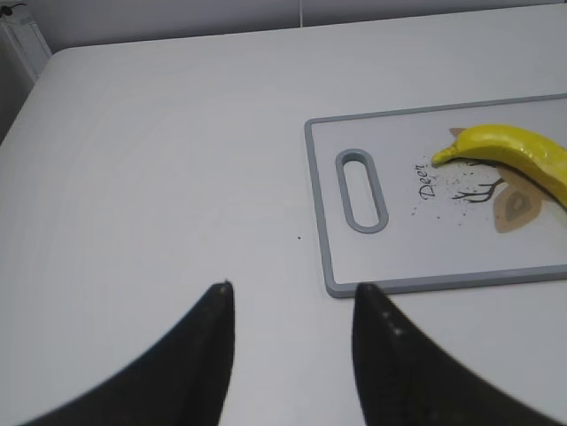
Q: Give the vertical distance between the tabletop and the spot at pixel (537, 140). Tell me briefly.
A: Its height is 3.5 cm.
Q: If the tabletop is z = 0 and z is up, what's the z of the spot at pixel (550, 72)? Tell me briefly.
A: It's 0.0 cm up.
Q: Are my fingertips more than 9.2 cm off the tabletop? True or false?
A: true
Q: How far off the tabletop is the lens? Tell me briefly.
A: It's 34.0 cm up.
